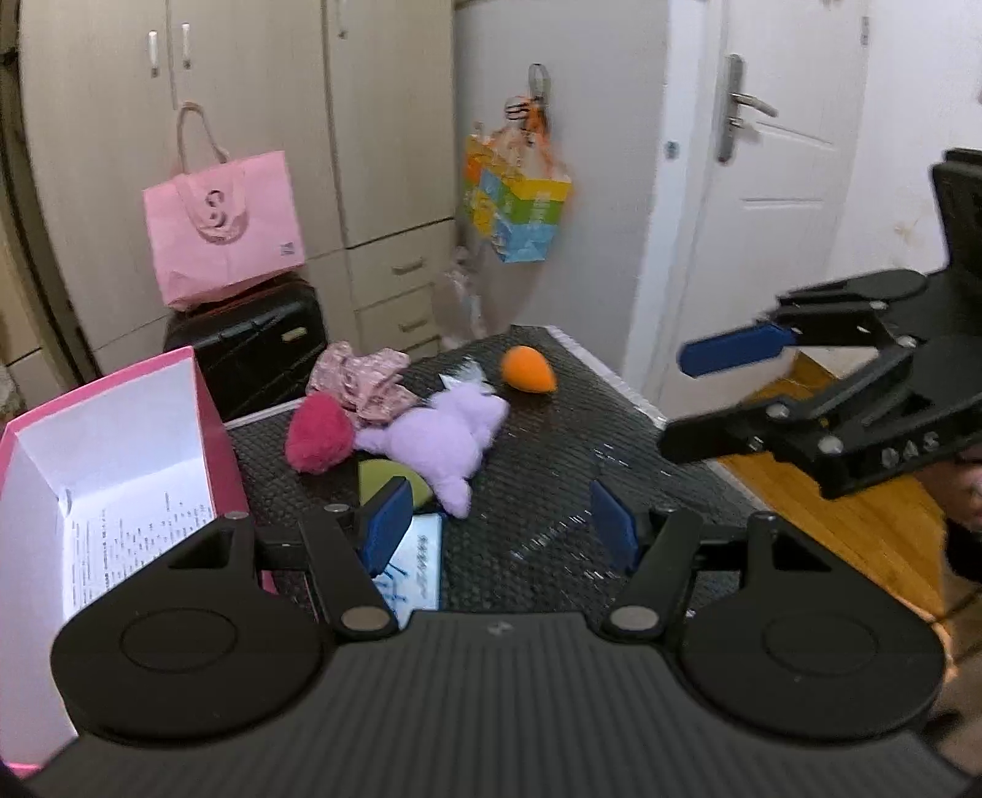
What should the robot do to move the purple plush at (x=441, y=441) to where the orange sponge at (x=526, y=369) is? Give the distances along the camera's left/right, up/down and forward/back. Report lengths in inches. No need to be exact.

3 in to the right; 2 in up; 3 in forward

Is the gripper opening of 1 in too narrow to fit around the orange sponge? Answer yes or no.

yes

